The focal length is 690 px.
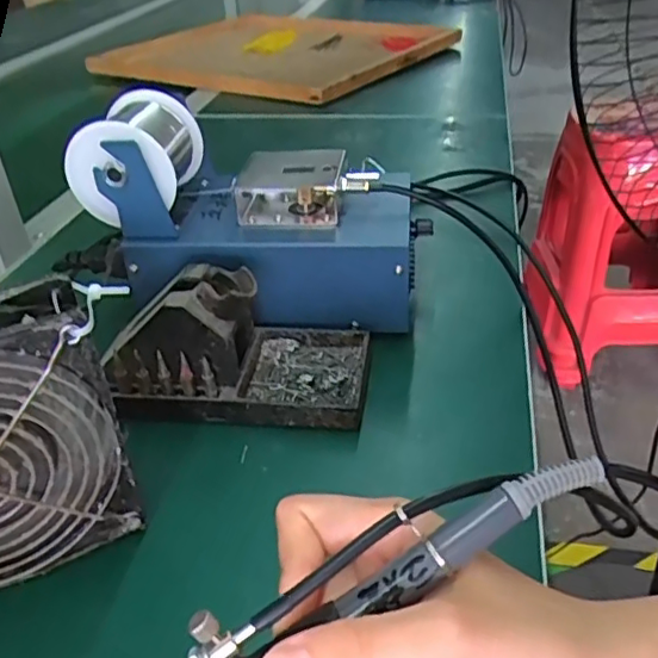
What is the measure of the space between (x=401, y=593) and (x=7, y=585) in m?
0.19

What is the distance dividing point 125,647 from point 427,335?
0.26 meters

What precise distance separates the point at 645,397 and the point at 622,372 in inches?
3.04

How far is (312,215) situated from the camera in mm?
449

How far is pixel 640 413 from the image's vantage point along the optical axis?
5.172ft

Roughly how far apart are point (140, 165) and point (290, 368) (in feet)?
0.49

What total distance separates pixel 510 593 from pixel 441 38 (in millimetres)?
1128

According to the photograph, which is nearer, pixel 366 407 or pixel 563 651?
pixel 563 651

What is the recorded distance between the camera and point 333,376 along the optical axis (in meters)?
0.41

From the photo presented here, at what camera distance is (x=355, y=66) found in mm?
1174

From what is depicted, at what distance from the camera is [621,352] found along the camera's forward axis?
1662 millimetres

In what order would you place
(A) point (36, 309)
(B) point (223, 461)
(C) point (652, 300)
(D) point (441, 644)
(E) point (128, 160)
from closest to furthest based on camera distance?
(D) point (441, 644) → (A) point (36, 309) → (B) point (223, 461) → (E) point (128, 160) → (C) point (652, 300)

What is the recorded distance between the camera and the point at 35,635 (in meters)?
0.28

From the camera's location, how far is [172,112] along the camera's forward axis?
44.9 centimetres

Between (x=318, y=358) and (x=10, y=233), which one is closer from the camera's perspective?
(x=318, y=358)

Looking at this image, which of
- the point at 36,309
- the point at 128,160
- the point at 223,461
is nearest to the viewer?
the point at 36,309

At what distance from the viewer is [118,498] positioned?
316mm

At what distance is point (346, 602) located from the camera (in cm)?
21.3

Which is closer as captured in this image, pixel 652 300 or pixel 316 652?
pixel 316 652

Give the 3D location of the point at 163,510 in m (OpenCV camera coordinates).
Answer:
(-0.080, 0.089, 0.334)

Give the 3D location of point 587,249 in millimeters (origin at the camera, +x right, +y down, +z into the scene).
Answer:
(510, -157, 1355)

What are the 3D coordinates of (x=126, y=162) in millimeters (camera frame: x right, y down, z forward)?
(-118, -97, 402)

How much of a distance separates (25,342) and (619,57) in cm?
55.8
